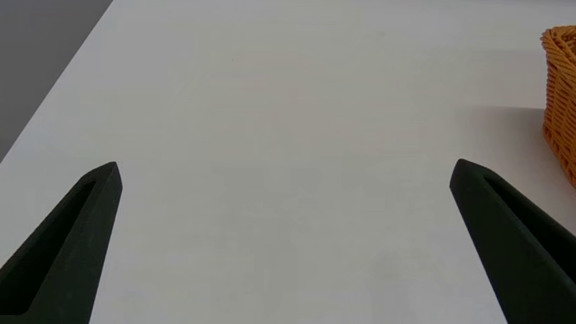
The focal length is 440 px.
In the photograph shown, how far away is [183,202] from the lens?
13.83 inches

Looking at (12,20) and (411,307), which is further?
(12,20)

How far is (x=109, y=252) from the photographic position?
30.5 centimetres

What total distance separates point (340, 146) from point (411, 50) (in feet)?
0.716

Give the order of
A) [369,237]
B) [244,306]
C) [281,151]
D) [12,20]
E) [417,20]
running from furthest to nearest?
[12,20] → [417,20] → [281,151] → [369,237] → [244,306]

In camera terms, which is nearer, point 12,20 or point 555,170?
point 555,170

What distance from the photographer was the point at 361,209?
14.31 inches

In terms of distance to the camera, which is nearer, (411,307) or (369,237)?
(411,307)

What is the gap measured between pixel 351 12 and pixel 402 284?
434 millimetres

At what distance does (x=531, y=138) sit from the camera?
0.452 meters

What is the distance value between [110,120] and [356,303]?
11.26 inches

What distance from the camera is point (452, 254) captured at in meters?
0.337

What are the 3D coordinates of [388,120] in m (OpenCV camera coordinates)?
(0.100, -0.041, 0.455)

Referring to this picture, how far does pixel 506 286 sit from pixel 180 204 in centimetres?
28.4

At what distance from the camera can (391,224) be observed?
0.354 metres

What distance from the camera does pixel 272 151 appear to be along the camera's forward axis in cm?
40.6

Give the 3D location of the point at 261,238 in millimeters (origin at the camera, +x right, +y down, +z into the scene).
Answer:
(-20, 58, 331)

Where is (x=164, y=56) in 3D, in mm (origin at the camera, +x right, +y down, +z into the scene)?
(-143, -121, 510)

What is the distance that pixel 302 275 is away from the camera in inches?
12.23

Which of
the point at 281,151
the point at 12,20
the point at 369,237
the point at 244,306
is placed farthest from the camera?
the point at 12,20

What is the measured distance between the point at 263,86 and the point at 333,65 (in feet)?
0.309

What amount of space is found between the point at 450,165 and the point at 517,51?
264 millimetres

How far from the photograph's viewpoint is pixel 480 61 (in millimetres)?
559
